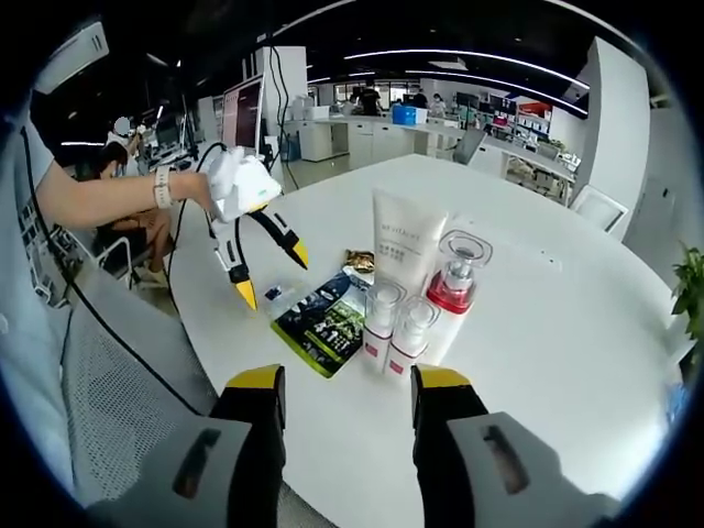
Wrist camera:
Weighing the surface at (495, 289) against the surface at (322, 151) for camera distance, the nearer is the surface at (495, 289).
The scene depth at the surface at (509, 277) is 350 millimetres.
The surface at (197, 123) is at a depth of 3588 millimetres.
The z-distance from the camera to the surface at (278, 316) is 310 millimetres.
distance from the surface at (322, 151) to the surface at (472, 105) is roughly 3619 millimetres
The estimated depth of the surface at (221, 179) from the camera is 191 millimetres.
The surface at (472, 105) appears at a camera distance of 3727 millimetres.
